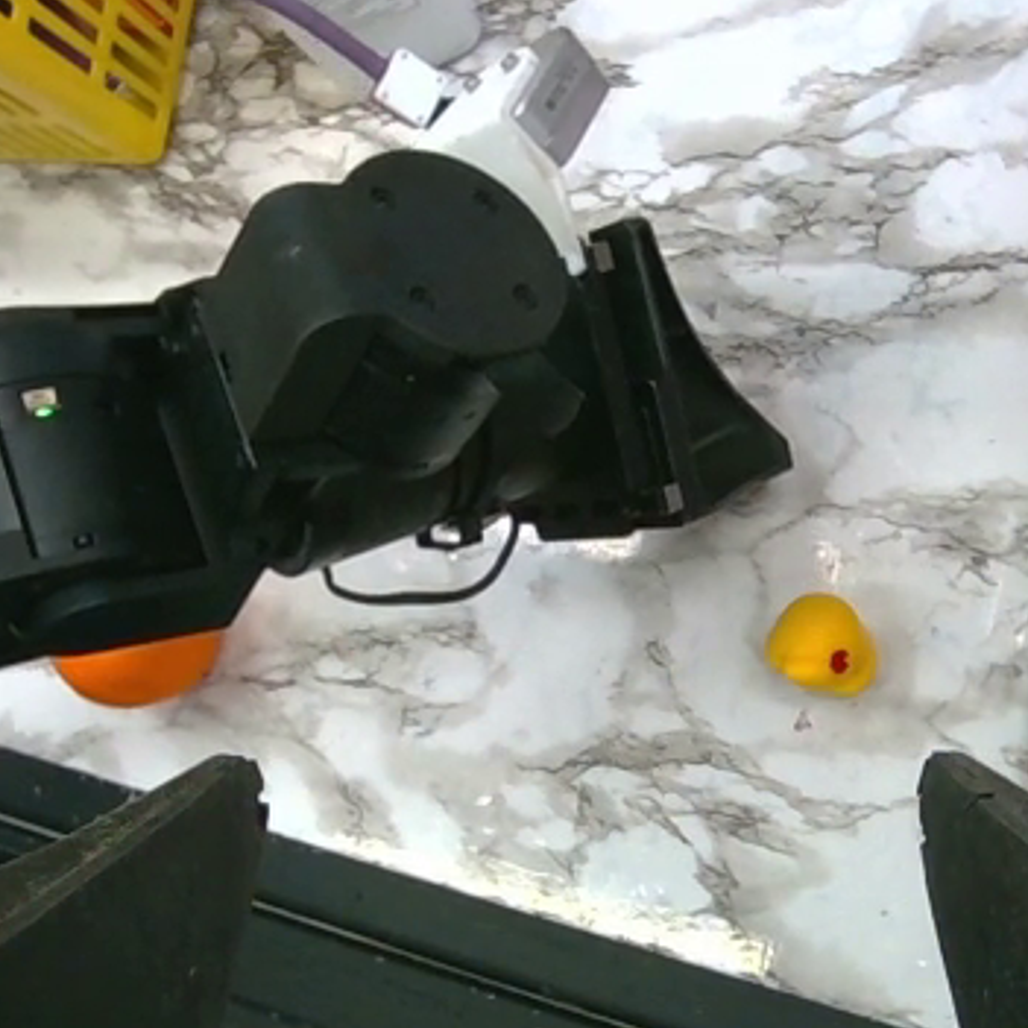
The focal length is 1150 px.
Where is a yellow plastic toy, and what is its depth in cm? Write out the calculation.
Location: (821, 648)
Endpoints: (806, 687), (848, 604)
Apparent span = √((848 - 806)² + (687 - 604)²) = 93 px
Real span ≈ 3.6 cm
Distance from the camera = focal length × real span / apparent span = 1150 × 3.6 / 93 = 44.5 cm
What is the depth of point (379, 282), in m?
0.247
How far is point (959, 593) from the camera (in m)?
0.462
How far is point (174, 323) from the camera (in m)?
0.294
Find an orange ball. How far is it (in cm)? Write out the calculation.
Location: (127, 678)
Endpoints: (72, 686), (213, 662)
Apparent span = √((213 - 72)² + (686 - 662)²) = 143 px
Real span ≈ 6.1 cm
Distance from the camera = focal length × real span / apparent span = 1150 × 6.1 / 143 = 49.1 cm
